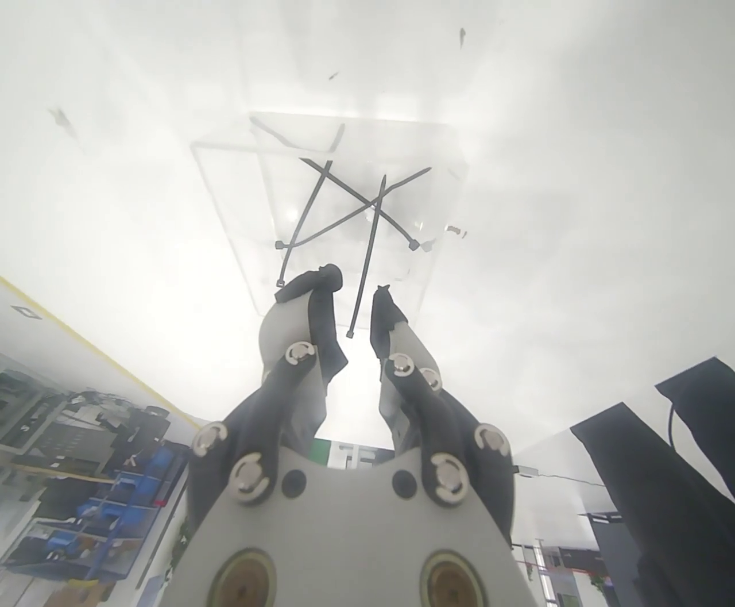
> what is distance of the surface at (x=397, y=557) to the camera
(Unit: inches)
2.0 inches.
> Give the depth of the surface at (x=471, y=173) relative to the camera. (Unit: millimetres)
121 millimetres.
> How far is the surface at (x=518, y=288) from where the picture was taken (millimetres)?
167 millimetres.
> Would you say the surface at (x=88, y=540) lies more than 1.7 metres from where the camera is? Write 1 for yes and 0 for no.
1
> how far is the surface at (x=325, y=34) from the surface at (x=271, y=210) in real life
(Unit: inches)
3.2 inches.
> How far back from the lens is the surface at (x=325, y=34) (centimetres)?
9.4 centimetres.
